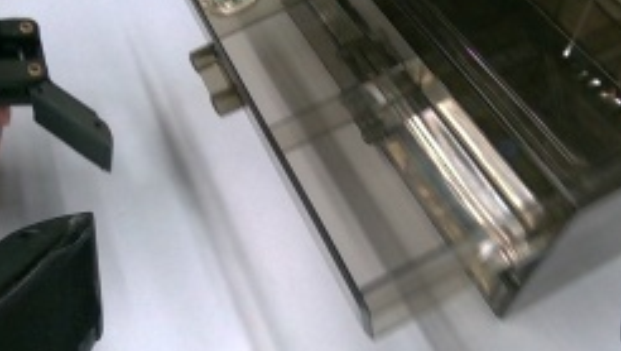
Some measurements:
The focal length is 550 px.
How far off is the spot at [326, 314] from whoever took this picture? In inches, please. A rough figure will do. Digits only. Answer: 10
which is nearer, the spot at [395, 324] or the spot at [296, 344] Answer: spot at [395, 324]
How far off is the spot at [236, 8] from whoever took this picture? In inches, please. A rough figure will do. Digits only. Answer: 10
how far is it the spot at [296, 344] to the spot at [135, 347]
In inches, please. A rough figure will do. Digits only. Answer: 3
